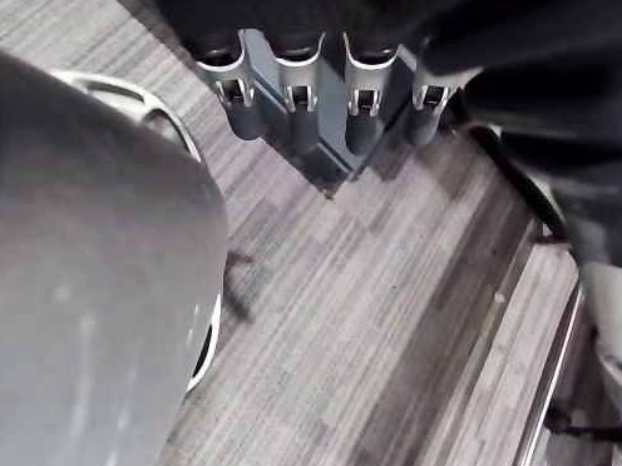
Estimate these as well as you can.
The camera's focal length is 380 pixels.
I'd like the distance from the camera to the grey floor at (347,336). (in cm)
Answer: Approximately 71.2 cm.
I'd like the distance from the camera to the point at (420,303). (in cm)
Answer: 79.1 cm from the camera.
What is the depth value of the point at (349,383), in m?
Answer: It's 0.704 m away.
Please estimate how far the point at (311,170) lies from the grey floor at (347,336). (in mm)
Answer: I'd say 318 mm.
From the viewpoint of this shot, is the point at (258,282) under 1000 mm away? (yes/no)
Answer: yes
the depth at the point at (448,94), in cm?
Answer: 12.7 cm.
